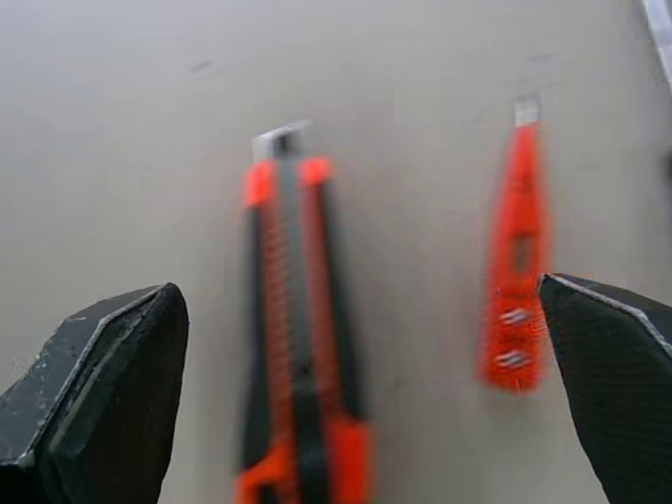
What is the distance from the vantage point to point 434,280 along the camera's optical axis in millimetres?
171

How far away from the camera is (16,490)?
5.3 cm

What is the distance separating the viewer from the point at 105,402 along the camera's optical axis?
6.1 centimetres

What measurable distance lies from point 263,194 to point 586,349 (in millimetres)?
118

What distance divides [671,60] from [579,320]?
18.6cm

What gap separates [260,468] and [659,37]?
0.231m

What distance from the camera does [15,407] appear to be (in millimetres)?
58

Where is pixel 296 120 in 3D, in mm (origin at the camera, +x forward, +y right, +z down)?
(202, -15, -50)

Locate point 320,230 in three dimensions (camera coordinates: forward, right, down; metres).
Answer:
(0.171, -0.005, -0.007)

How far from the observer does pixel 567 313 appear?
9.3 cm

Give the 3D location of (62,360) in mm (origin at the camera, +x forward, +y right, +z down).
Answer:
(64, -35, 14)

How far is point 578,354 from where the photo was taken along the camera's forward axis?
8.9 cm

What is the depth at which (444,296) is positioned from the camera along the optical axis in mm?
169

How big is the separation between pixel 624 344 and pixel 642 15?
213 mm

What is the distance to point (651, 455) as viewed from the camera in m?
0.069

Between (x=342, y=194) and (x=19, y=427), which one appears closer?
(x=19, y=427)

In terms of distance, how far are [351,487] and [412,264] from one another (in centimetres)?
7.3

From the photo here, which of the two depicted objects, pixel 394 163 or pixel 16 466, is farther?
pixel 394 163

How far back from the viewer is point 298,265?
0.162 metres

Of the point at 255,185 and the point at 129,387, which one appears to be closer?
the point at 129,387

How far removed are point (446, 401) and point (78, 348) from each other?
4.41 inches
